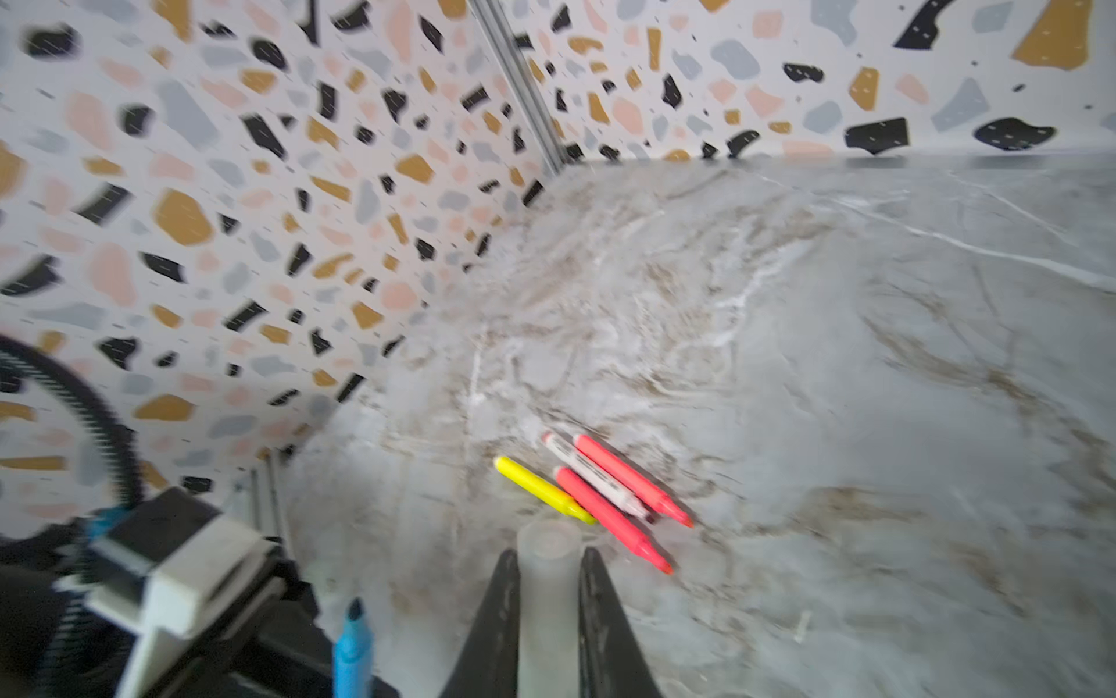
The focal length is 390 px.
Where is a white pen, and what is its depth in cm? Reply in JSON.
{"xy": [583, 466], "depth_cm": 33.9}
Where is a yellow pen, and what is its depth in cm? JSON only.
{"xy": [513, 471], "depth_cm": 37.6}
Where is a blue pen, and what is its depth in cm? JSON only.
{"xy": [354, 645], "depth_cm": 16.4}
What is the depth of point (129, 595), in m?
0.155
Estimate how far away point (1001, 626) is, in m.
0.194
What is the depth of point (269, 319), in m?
0.608
